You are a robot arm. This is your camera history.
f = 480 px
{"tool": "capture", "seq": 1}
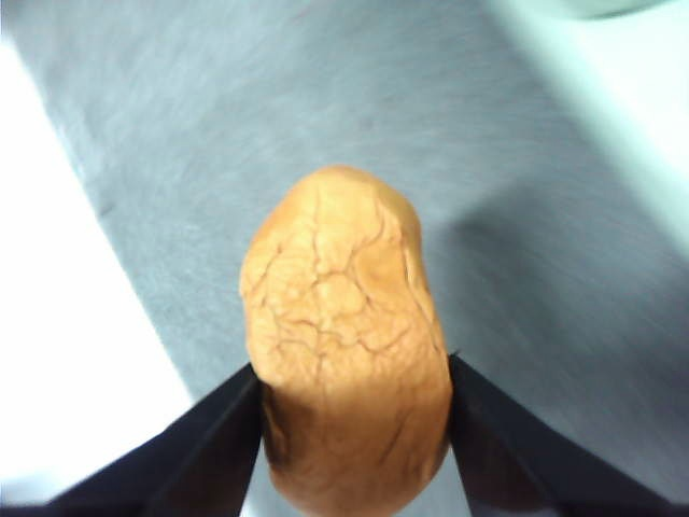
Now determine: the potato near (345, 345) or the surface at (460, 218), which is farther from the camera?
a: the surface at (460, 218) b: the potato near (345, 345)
a
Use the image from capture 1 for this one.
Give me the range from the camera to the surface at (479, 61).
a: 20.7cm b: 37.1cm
a
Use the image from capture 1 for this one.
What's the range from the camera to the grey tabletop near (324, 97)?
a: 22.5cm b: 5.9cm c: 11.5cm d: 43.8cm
a
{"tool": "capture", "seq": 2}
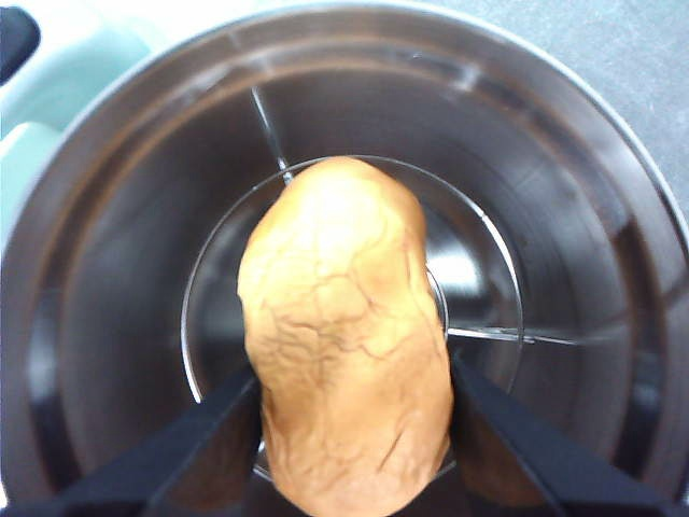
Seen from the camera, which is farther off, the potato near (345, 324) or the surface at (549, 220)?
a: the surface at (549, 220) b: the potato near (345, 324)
a
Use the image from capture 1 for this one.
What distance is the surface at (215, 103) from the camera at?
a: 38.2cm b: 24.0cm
b
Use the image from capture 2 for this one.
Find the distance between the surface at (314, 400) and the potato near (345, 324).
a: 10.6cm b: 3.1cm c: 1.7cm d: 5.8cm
c
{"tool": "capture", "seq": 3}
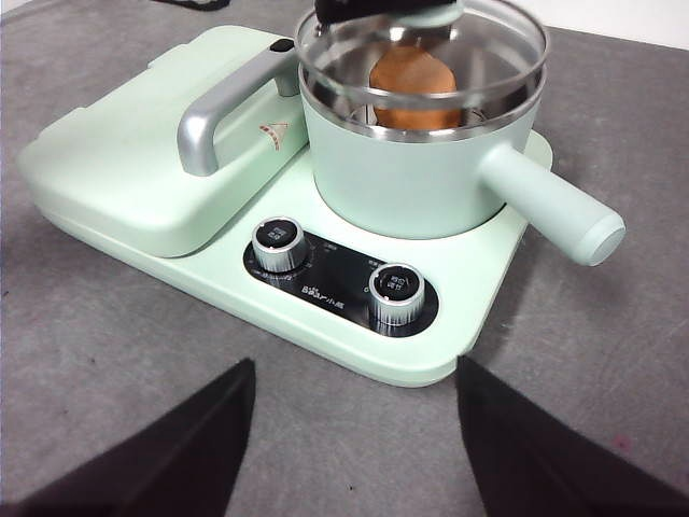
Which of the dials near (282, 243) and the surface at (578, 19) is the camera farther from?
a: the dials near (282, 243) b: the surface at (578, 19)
b
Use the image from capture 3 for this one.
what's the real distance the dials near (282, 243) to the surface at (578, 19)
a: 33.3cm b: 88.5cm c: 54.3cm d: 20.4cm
c
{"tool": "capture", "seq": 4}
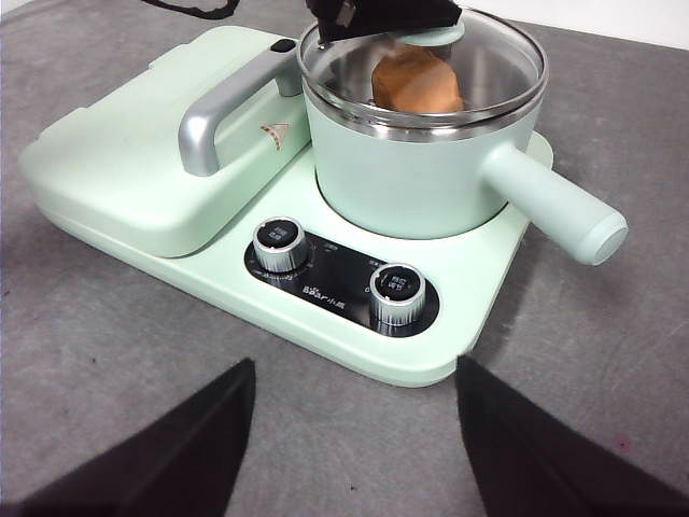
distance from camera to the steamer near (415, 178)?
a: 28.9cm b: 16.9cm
a
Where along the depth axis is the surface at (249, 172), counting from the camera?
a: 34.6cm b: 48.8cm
a
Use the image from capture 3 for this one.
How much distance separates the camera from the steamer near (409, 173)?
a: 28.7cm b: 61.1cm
a
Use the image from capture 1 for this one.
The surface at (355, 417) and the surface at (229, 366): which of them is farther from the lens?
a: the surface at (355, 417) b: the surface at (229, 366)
b
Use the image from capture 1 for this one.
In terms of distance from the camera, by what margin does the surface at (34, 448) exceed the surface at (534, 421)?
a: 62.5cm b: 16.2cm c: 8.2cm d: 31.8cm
b
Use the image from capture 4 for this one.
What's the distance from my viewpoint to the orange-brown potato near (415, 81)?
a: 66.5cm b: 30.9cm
b
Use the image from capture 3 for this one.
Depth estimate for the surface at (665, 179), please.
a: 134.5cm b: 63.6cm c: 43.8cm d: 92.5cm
c
